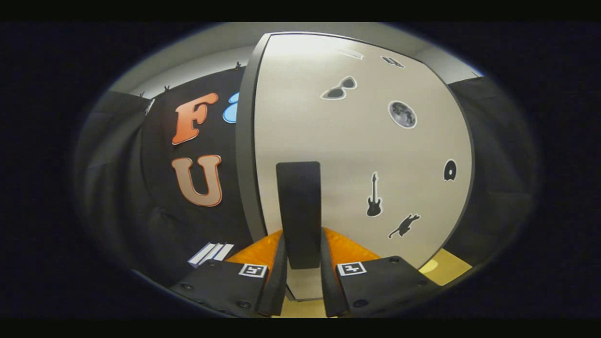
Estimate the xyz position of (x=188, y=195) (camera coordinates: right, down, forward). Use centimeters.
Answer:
(-64.3, 16.2, 73.6)

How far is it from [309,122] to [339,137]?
0.116 feet

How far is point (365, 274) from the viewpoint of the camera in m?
0.058

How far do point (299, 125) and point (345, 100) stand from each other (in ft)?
0.210

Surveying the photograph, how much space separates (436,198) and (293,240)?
23.4 cm

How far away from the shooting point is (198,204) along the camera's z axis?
2.420 feet

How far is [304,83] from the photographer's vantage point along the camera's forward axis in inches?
5.97

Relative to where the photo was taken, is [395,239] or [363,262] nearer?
[363,262]

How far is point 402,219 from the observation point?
0.178m

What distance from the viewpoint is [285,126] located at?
15.4 cm

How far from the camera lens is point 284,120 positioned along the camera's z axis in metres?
0.153

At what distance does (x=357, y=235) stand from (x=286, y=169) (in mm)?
140

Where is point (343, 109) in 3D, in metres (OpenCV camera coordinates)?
(0.046, -0.076, 0.159)

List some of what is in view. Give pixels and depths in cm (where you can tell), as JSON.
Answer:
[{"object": "white cabinet door", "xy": [357, 155], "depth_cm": 16.4}, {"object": "black vertical bar handle", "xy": [298, 209], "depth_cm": 11.5}, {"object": "yellow tabletop", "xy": [449, 269]}]

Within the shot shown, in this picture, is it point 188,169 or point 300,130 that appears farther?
point 188,169

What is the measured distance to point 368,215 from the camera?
0.173 meters

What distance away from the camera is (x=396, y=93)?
0.161m

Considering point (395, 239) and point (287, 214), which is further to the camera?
point (395, 239)
